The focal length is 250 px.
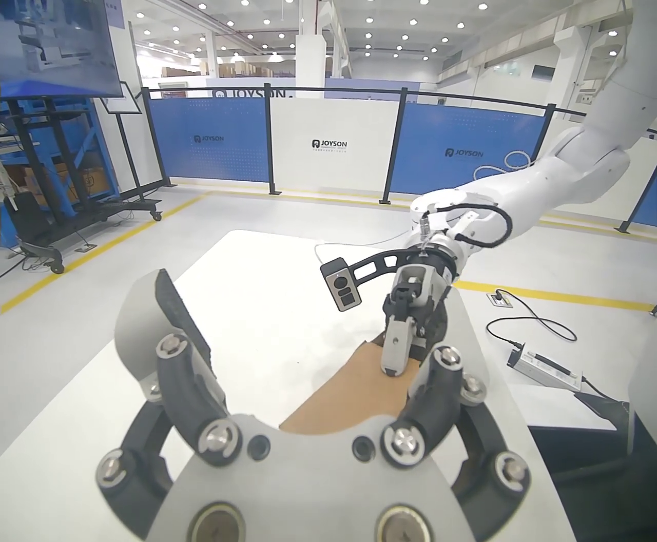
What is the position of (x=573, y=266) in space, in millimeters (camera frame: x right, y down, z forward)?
(2106, -78, 1862)

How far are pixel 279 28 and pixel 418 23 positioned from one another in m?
2.999

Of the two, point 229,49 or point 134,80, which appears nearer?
point 134,80

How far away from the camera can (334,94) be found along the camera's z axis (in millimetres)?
2758

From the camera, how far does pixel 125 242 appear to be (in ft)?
6.381

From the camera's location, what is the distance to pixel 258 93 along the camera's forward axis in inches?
104.34

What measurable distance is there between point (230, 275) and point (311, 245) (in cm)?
23.9

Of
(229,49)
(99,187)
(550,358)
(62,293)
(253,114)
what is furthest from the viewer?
(229,49)

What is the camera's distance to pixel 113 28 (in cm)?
214.6

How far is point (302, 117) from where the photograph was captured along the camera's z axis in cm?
263.7

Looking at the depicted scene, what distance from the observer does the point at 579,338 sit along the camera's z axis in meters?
1.230

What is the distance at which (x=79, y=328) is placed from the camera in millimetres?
1170

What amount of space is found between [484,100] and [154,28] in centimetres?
486.0

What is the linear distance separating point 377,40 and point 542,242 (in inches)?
219.69

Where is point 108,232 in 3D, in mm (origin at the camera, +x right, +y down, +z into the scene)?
(-1802, -377, 2078)

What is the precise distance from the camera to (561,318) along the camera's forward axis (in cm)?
136.5

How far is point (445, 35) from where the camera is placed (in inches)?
185.87

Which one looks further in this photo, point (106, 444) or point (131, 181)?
point (131, 181)

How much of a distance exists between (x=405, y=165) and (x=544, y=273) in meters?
1.721

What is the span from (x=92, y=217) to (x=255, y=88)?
6.823 feet

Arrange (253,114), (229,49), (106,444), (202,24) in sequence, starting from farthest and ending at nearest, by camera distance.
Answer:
(229,49), (202,24), (253,114), (106,444)

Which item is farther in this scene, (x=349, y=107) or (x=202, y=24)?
(x=202, y=24)

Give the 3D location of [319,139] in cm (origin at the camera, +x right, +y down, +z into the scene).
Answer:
(6.3, -153.4, 273.4)
